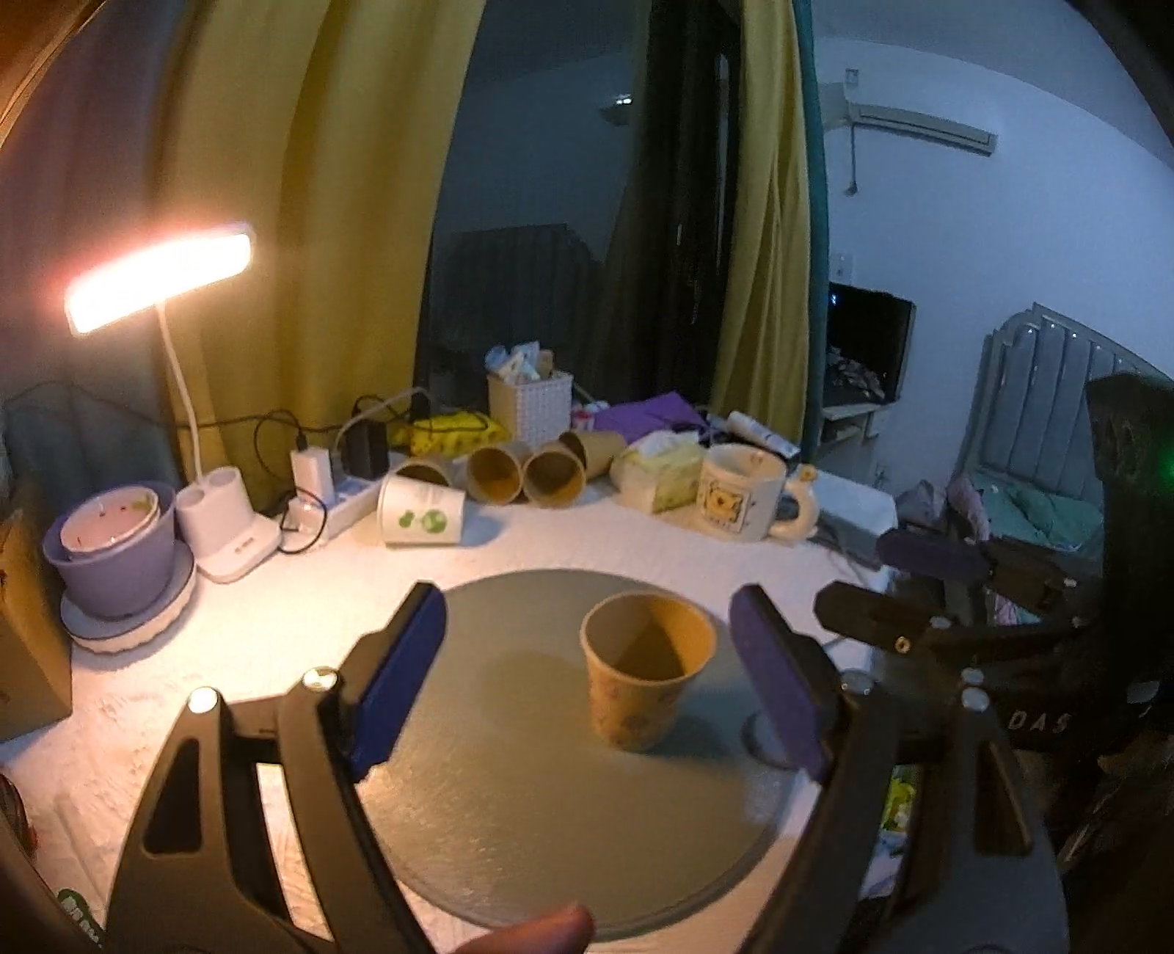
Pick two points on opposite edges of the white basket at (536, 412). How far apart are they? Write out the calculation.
Physical size: about 12.2 cm
Edge pixels: (490, 413), (571, 408)
Size in the image = sqrt((571 - 490)^2 + (413 - 408)^2) = 81 px
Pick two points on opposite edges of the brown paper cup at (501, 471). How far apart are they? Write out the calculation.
Physical size: about 6.9 cm
Edge pixels: (467, 466), (522, 475)
Size in the image = sqrt((522 - 467)^2 + (475 - 466)^2) = 56 px
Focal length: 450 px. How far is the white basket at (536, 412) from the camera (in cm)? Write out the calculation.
Distance from the camera = focal length * physical size / size in the image = 450 * 12.2 / 81 = 67.8 cm
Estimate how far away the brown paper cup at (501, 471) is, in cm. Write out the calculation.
Distance from the camera = focal length * physical size / size in the image = 450 * 6.9 / 56 = 55.4 cm
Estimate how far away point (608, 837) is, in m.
0.185
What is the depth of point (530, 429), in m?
0.637
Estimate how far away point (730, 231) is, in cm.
105.6
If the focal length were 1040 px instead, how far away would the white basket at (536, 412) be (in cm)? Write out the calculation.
Distance from the camera = focal length * physical size / size in the image = 1040 * 12.2 / 81 = 156.6 cm
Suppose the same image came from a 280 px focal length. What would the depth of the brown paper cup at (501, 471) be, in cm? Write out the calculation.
Distance from the camera = focal length * physical size / size in the image = 280 * 6.9 / 56 = 34.5 cm
